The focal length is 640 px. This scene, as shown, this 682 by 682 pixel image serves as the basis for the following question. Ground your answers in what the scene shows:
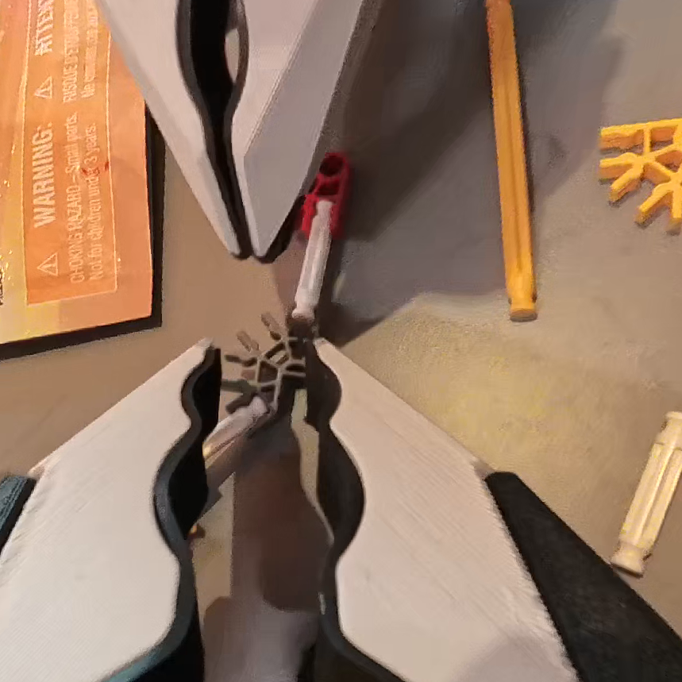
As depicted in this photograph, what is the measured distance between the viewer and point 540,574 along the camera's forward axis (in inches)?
3.11

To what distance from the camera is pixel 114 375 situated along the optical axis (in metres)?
0.183

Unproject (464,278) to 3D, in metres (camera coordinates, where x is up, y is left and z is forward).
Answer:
(0.013, -0.028, 0.163)

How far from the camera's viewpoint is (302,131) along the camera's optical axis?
12.0cm

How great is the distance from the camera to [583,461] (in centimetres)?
14.2

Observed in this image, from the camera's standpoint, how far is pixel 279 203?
0.421 feet

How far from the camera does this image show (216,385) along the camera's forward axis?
126 mm

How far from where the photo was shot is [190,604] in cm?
7.0

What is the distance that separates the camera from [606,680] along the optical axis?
0.218 ft

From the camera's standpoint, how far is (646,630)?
7.3 cm
